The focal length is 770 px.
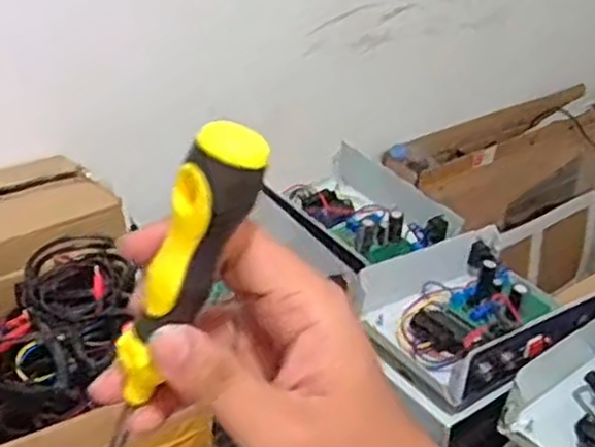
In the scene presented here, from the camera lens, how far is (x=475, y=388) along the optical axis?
0.657 m

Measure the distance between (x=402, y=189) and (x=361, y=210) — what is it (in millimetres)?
55

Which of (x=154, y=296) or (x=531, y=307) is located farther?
(x=531, y=307)

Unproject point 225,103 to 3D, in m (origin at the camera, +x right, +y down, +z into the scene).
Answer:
(-0.152, -0.252, 1.636)

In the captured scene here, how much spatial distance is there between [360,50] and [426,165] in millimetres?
320

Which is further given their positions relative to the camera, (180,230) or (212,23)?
(212,23)

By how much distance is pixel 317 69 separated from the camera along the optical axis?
5.249ft

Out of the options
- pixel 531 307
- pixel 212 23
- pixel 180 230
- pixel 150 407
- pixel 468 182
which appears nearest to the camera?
pixel 180 230

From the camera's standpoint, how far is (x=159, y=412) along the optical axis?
0.311 m

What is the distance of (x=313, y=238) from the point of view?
2.583ft

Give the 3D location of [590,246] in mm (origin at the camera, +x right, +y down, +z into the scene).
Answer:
(828, 64, 2148)

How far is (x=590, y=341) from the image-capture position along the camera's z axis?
731mm

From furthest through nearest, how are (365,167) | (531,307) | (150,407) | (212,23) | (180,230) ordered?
(212,23)
(365,167)
(531,307)
(150,407)
(180,230)

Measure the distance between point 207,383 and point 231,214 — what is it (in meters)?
0.062

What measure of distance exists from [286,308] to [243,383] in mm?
33

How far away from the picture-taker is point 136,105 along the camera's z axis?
65.26 inches

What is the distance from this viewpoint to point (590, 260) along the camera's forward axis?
2186mm

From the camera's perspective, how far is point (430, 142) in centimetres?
175.0

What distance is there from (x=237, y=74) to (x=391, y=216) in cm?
85.4

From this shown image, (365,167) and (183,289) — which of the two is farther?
(365,167)

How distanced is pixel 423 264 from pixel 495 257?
8.0 centimetres

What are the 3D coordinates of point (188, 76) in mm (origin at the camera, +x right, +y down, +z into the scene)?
(-229, -308, 1633)

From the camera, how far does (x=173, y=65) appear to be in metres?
1.633
